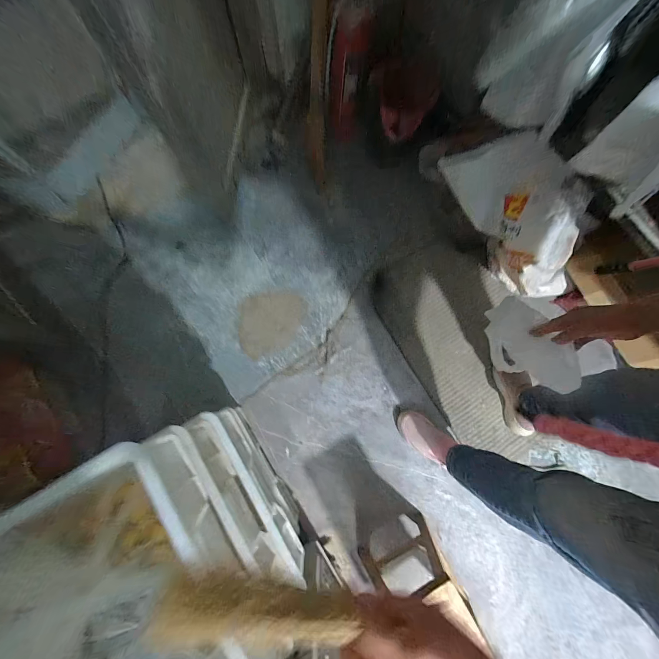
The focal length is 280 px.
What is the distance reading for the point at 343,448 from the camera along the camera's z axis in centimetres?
92.1

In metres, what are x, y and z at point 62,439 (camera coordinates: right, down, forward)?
(-0.834, 0.344, 0.880)

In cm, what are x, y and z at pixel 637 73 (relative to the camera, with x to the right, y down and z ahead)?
(51.3, -42.6, 46.9)

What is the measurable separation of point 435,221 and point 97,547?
1146 mm

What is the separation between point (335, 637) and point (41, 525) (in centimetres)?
42.5

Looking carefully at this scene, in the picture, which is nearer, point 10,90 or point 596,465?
point 10,90

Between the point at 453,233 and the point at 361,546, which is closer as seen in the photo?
the point at 361,546

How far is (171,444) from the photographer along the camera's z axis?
0.477 metres

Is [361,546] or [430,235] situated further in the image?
[430,235]

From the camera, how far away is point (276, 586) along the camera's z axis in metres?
0.291

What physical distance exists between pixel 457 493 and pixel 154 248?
4.354 feet

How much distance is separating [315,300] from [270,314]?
0.555ft

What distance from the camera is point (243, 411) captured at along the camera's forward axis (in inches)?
36.27

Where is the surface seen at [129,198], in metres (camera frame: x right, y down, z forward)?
(-0.709, -0.467, 1.001)

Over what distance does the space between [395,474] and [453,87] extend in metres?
1.235

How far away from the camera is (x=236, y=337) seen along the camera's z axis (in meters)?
0.961

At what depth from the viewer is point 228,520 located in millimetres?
476

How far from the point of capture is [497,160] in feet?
2.419

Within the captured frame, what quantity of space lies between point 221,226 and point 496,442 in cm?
119.1

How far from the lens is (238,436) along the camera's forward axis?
0.690 m

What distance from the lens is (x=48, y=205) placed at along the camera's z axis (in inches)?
34.71
